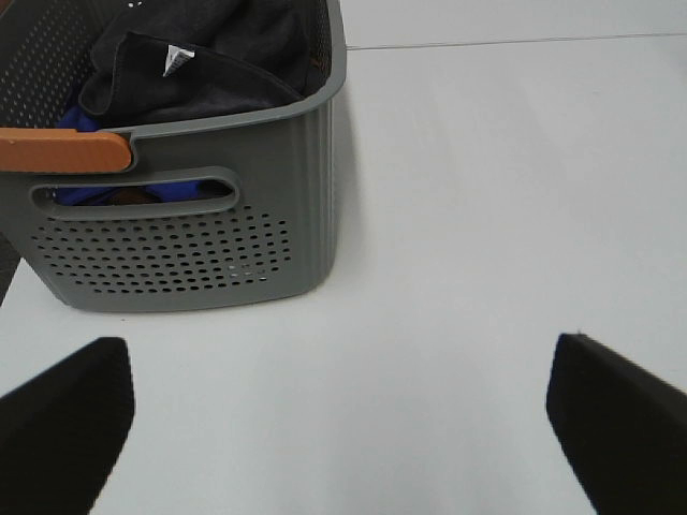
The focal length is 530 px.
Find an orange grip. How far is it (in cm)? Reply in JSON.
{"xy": [64, 150], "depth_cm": 27.8}
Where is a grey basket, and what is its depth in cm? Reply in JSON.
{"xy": [184, 259], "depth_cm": 36.7}
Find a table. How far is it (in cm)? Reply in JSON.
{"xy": [483, 215], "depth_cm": 49.3}
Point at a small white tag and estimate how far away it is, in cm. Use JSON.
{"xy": [174, 59], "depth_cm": 44.7}
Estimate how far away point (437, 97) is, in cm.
62.3
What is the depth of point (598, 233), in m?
0.475
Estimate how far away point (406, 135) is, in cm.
57.4
